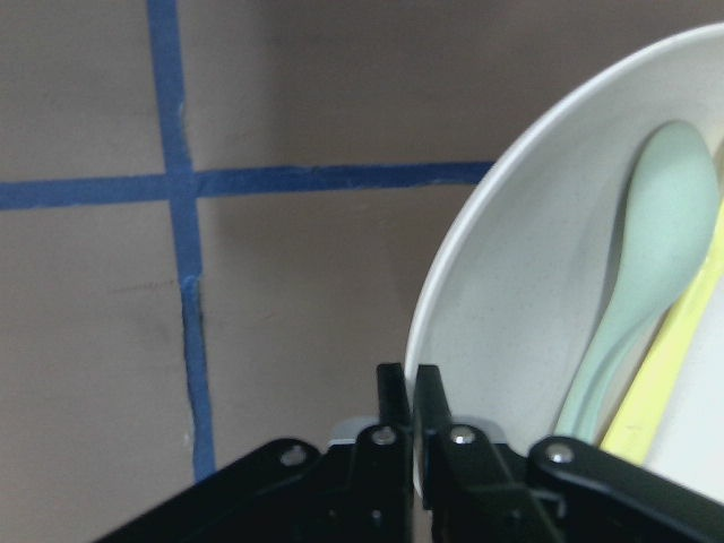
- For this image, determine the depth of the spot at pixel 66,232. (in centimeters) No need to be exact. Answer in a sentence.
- The spot at pixel 66,232 sits about 20 centimeters away.
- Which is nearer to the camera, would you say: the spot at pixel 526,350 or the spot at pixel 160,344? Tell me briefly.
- Should be the spot at pixel 526,350.
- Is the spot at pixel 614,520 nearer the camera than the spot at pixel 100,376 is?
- yes
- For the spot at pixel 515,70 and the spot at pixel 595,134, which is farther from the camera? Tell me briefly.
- The spot at pixel 515,70, I'd say.
